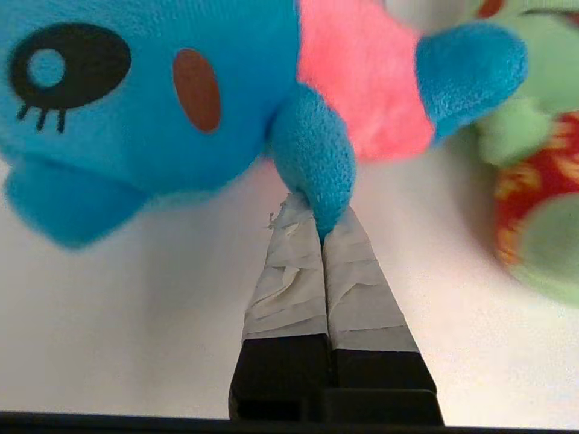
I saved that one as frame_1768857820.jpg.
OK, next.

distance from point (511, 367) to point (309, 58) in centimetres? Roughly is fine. 17 cm
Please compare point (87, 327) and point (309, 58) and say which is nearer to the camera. point (309, 58)
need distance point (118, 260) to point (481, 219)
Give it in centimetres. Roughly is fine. 19 cm
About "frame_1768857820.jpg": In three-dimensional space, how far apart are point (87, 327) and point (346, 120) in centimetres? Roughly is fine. 13 cm
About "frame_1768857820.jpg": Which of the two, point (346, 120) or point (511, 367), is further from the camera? point (511, 367)
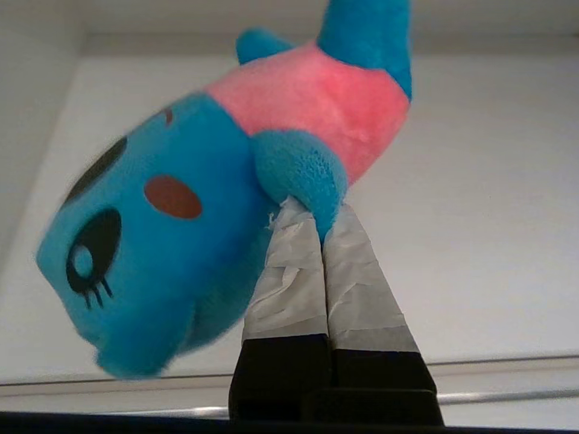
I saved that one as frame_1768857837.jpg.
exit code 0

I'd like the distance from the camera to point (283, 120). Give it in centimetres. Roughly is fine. 14 cm
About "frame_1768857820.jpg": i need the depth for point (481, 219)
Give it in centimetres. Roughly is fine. 22 cm
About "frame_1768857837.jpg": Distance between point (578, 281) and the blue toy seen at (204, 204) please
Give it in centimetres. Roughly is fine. 40 cm
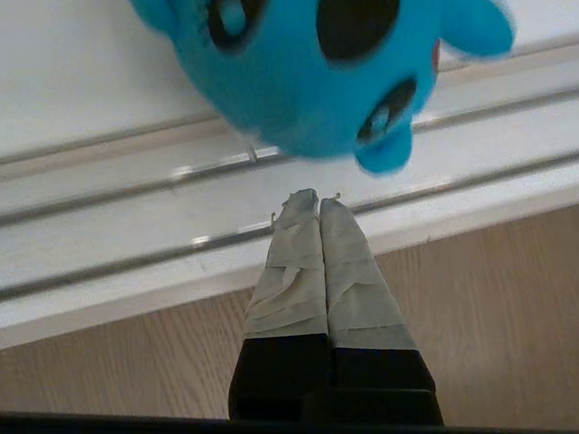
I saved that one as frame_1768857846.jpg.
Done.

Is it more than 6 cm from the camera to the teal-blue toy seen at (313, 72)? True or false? true
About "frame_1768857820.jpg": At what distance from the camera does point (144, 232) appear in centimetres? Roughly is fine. 17 cm
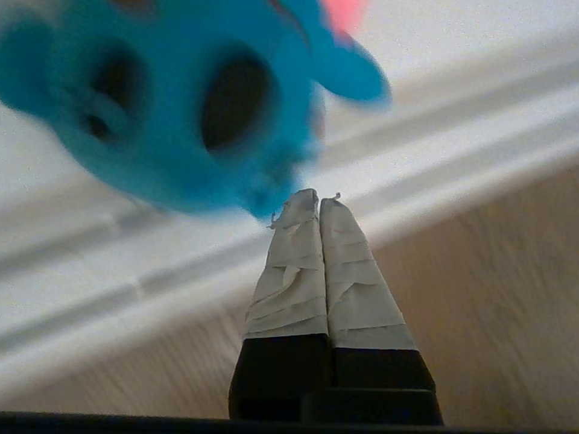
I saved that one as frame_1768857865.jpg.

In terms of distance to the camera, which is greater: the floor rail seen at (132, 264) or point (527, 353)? point (527, 353)
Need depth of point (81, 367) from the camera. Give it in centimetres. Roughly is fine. 27 cm
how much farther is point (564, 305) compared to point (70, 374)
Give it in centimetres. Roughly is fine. 23 cm
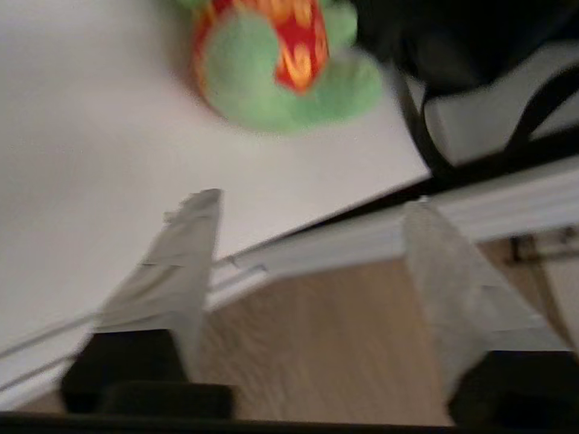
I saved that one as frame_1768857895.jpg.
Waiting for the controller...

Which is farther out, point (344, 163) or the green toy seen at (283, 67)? point (344, 163)
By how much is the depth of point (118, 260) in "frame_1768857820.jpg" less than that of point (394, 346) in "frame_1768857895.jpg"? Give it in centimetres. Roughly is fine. 97 cm
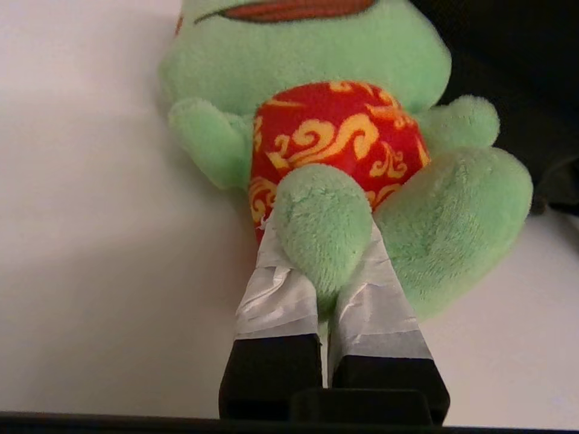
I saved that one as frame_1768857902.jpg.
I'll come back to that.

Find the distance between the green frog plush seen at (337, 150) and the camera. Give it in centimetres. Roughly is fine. 14 cm
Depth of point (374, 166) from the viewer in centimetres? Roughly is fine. 15 cm
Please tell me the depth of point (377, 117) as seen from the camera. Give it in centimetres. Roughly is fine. 15 cm
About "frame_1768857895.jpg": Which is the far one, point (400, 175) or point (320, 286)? point (320, 286)
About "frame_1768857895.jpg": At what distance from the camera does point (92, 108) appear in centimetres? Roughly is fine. 20 cm
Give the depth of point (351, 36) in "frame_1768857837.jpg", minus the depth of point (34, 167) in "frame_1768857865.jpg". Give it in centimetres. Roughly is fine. -4 cm
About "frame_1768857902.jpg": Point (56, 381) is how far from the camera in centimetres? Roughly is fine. 11 cm
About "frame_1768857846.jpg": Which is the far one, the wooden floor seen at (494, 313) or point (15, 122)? the wooden floor seen at (494, 313)
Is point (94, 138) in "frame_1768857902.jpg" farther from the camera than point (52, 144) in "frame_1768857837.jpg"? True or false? false
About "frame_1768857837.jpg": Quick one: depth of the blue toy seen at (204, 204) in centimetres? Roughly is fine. 14 cm
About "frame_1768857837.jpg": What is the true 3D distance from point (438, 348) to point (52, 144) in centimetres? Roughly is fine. 43 cm
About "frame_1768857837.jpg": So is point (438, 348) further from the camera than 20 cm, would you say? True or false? true
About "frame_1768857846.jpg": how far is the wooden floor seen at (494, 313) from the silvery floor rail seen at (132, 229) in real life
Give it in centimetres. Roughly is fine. 29 cm
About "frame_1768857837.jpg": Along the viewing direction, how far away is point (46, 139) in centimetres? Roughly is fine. 40 cm
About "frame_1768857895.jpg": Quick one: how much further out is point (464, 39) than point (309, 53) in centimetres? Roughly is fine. 10 cm
